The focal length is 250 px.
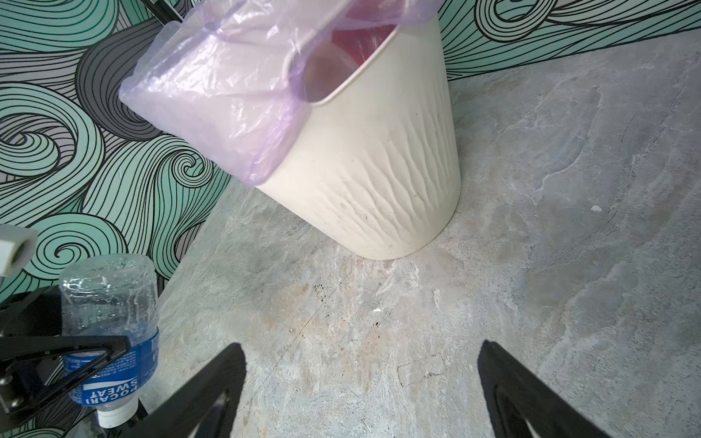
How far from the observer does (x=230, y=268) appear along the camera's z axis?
530 mm

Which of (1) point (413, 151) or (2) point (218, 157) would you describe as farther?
(1) point (413, 151)

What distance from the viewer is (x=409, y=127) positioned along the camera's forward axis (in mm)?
200

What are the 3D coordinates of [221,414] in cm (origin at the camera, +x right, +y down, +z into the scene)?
(-4.6, 6.2, 8.1)

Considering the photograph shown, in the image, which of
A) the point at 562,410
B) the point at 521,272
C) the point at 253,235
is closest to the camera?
the point at 562,410

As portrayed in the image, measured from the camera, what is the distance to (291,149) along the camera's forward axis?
166 millimetres

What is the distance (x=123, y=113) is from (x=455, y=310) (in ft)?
2.599

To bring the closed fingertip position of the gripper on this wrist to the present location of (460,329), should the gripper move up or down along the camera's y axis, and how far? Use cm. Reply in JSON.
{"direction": "down", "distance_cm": 6.8}

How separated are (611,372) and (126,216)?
874mm

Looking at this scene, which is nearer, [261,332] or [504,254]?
[504,254]

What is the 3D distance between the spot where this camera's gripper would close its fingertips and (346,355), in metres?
0.260

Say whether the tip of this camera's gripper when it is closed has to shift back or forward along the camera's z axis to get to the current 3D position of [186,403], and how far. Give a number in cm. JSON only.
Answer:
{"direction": "back", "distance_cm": 2.9}

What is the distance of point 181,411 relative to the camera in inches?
2.49

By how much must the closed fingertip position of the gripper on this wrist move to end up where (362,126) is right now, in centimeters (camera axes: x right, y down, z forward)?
(0.3, -10.9, 7.9)

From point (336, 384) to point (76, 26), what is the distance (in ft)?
2.663

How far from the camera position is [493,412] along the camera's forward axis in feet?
0.276

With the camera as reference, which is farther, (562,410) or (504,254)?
(504,254)

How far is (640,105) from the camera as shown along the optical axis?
0.974 ft

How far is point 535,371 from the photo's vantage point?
0.760 ft

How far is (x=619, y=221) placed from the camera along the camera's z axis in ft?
0.835

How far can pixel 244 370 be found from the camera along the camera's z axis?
9.8cm

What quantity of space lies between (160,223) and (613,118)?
91.6 cm

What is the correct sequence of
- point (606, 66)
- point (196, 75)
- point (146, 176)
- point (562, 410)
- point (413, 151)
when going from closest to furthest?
point (562, 410) < point (196, 75) < point (413, 151) < point (606, 66) < point (146, 176)

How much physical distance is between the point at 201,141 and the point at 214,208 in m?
0.622

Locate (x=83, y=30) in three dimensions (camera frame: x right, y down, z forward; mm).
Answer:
(-577, -361, 514)

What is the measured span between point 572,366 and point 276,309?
1.259 feet

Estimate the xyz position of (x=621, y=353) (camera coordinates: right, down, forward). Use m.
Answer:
(0.224, 0.112, 0.211)
